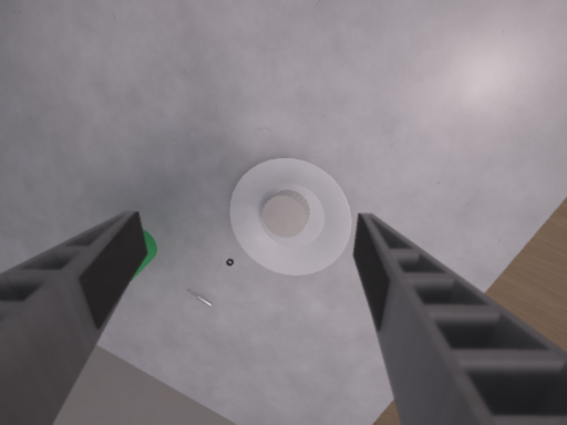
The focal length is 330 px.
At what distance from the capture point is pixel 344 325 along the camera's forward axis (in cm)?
46.1

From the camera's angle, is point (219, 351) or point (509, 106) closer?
point (509, 106)

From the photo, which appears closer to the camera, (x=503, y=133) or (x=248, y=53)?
(x=503, y=133)

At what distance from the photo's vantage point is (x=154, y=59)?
15.81 inches

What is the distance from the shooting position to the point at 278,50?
1.187 ft

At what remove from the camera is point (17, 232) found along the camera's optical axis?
0.570 metres

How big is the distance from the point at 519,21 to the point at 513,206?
0.179 m

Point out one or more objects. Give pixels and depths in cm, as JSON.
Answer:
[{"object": "cap", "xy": [286, 214], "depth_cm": 39.4}, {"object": "plug", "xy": [200, 298], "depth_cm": 50.2}, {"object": "plate", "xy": [318, 230], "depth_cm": 41.8}]

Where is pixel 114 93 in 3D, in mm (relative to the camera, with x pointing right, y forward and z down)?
(-221, 431, -156)

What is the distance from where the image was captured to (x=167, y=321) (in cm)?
54.8

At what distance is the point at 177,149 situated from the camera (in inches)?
17.14

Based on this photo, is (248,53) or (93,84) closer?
(248,53)

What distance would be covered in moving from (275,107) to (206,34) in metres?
0.113

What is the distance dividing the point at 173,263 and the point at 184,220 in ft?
0.259

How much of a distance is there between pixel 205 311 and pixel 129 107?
31.7 cm

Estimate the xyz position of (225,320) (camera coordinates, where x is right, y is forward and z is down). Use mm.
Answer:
(-91, 515, 169)

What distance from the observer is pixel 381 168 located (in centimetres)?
37.6

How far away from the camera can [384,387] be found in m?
0.479
